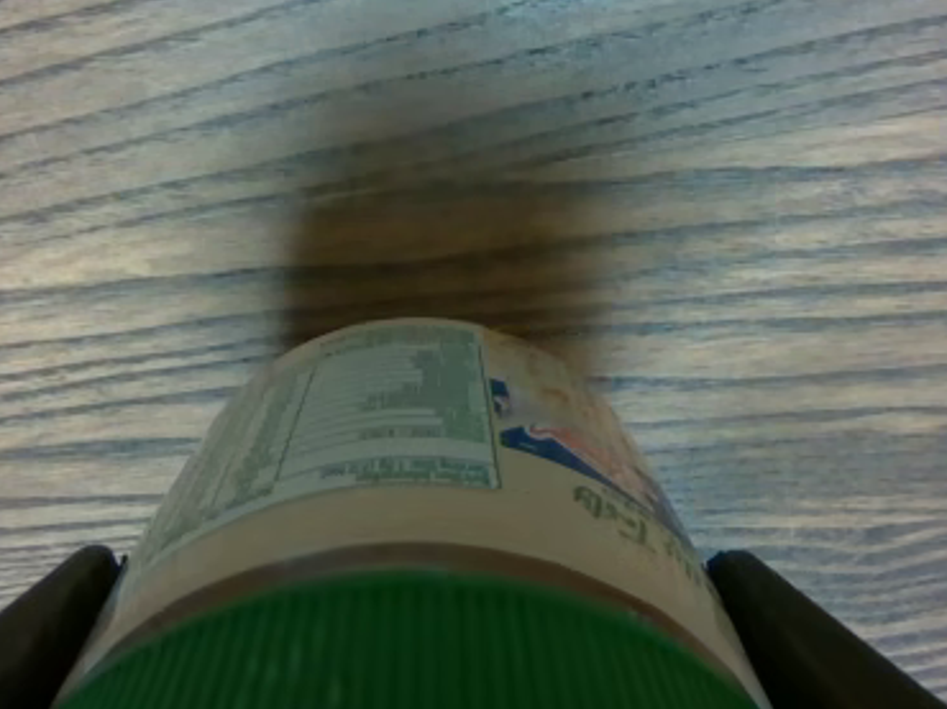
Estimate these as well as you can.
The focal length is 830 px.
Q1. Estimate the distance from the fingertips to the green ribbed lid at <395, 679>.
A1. ~0.040 meters

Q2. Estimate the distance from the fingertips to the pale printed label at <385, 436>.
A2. ~0.025 meters

